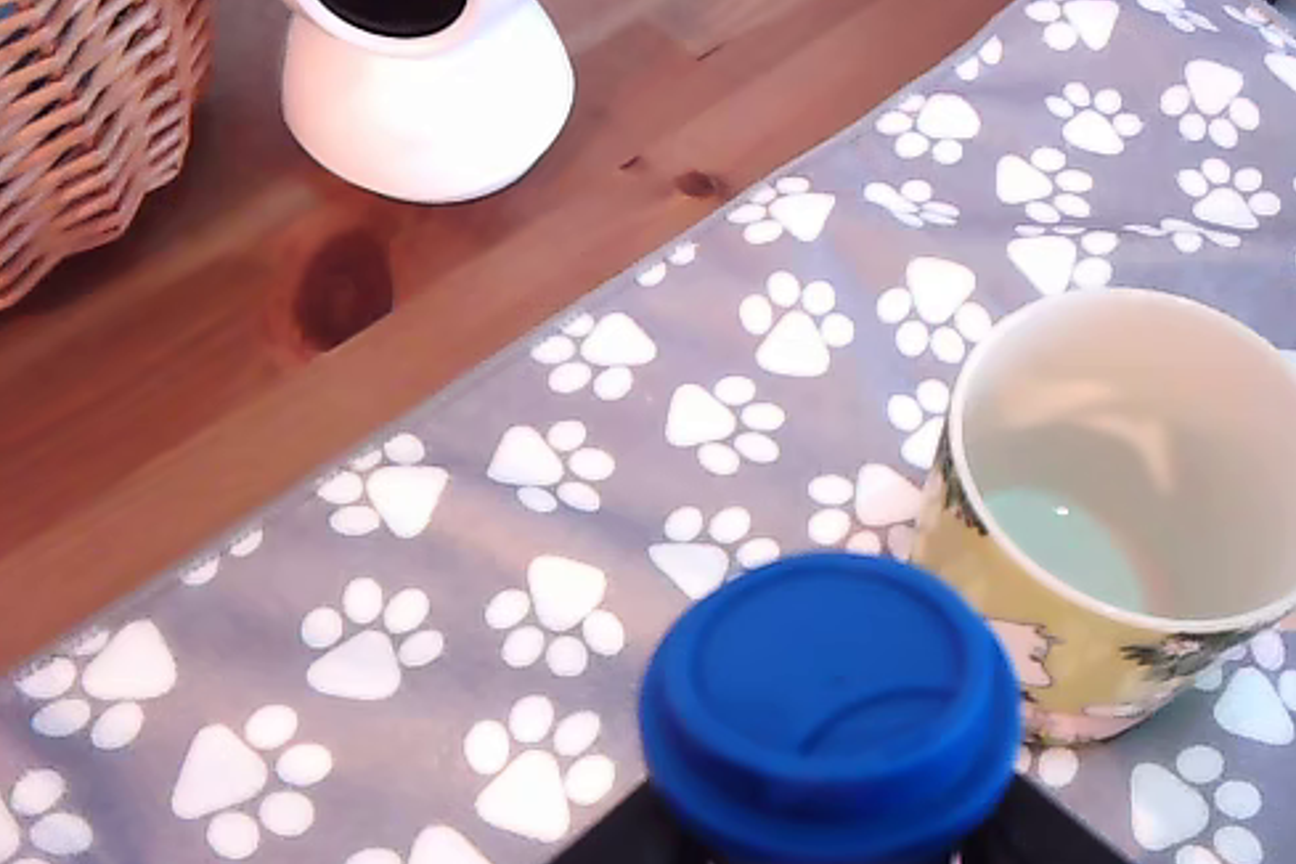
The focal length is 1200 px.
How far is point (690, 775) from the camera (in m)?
0.10
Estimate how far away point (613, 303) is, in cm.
32.4
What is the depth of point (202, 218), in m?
0.33
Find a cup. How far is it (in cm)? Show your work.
Location: (833, 698)
Edges: (703, 842), (1011, 675)
Size in the image = sqrt((1011 - 703)^2 + (842 - 675)^2) = 350 px
Actual size: about 2.9 cm
Depth = focal length * actual size / size in the image = 1200 * 2.9 / 350 = 9.9 cm
